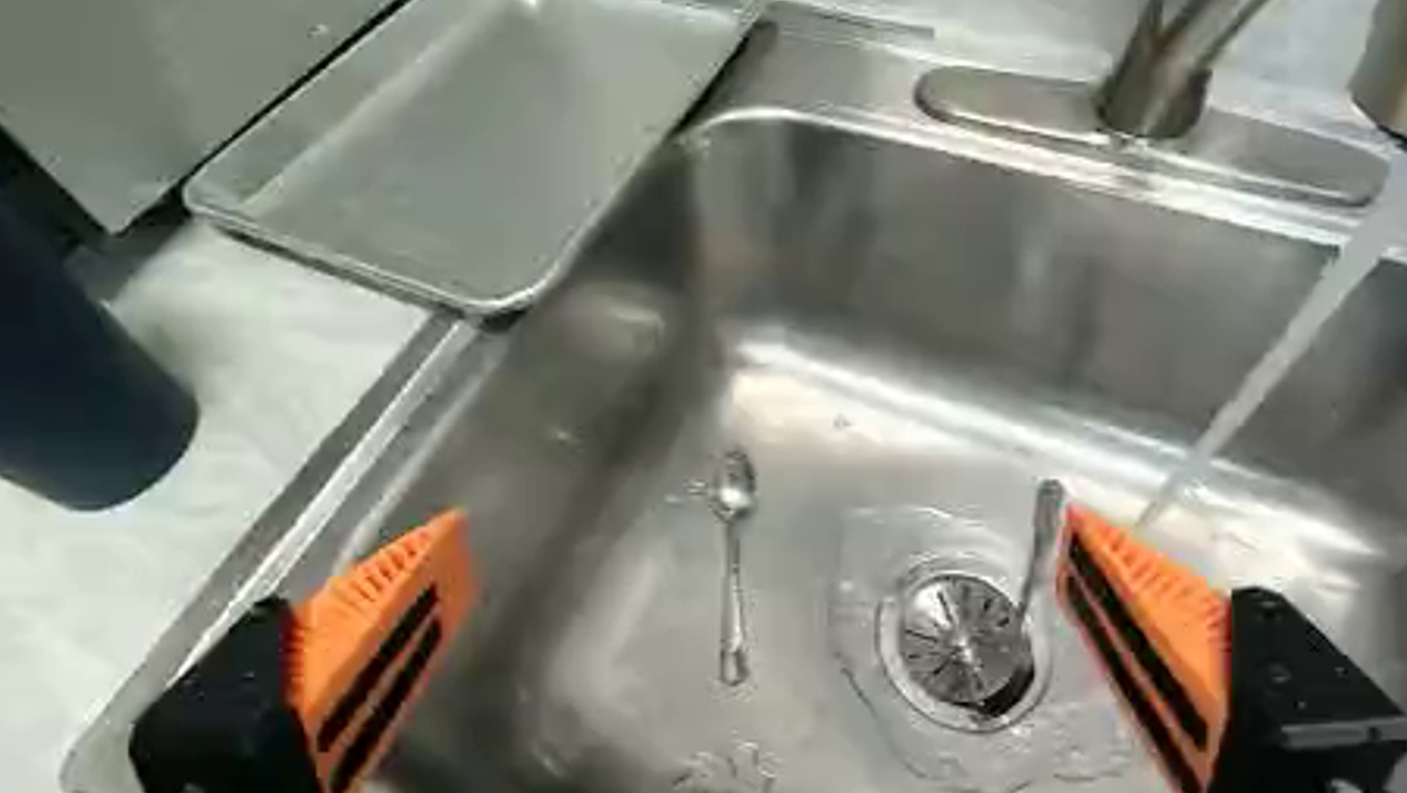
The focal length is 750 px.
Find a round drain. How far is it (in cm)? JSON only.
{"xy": [963, 662], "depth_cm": 49.6}
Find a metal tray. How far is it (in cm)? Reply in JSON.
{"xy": [449, 161], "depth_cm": 46.0}
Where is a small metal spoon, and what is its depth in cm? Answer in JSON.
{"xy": [734, 496], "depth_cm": 55.1}
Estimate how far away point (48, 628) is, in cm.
30.8
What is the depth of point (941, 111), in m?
0.467
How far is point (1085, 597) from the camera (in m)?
0.168
